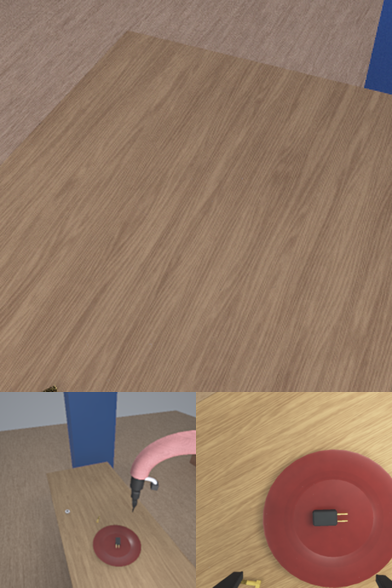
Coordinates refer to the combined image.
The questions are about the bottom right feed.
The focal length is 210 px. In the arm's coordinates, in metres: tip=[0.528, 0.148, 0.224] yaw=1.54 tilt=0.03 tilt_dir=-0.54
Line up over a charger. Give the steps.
Charger: at (326, 517)
Going straight down, the gripper lands at: (314, 489)
Error right in the picture ≈ 0.022 m
Error up in the picture ≈ -0.046 m
Picture right, in the arm's axes = (cos(yaw), sin(yaw)) = (cos(1.54), sin(1.54)) = (0.031, 1.000)
Picture up, in the arm's axes = (-sin(yaw), cos(yaw)) = (-1.000, 0.031)
Move = error right × picture right + error up × picture up = 0.022 × (0.031, 1.000) + (-0.046) × (-1.000, 0.031) = (0.047, 0.021) m
Target = tip + move = (0.528, 0.148) + (0.047, 0.021) = (0.575, 0.169) m
Distance to move = √(0.047² + 0.021²) = 0.051 m
Lined up already (within 0.02 m)? 0.051 ≥ 0.02, so no
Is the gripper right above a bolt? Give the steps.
Bolt: at (252, 583)
Going straight down, the gripper lands at: (314, 489)
Error right in the picture ≈ -0.110 m
Error up in the picture ≈ -0.180 m
Picture right, in the arm's axes = (cos(yaw), sin(yaw)) = (cos(1.54), sin(1.54)) = (0.031, 1.000)
Picture up, in the arm's axes = (-sin(yaw), cos(yaw)) = (-1.000, 0.031)
Move = error right × picture right + error up × picture up = -0.110 × (0.031, 1.000) + (-0.180) × (-1.000, 0.031) = (0.177, -0.116) m
Target = tip + move = (0.528, 0.148) + (0.177, -0.116) = (0.705, 0.032) m
Distance to move = √(0.177² + (-0.116)²) = 0.212 m
Lined up (within 0.02 m)? 0.212 ≥ 0.02, so no
